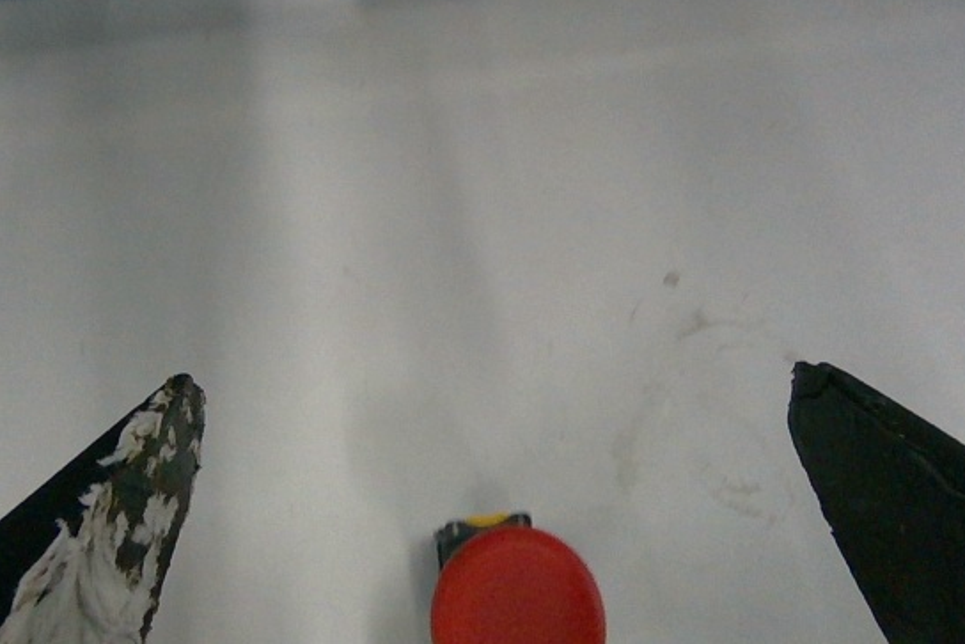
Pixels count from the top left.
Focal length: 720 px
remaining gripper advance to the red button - 0.6 inches
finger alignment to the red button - right by 0.3 inches, down by 2.8 inches
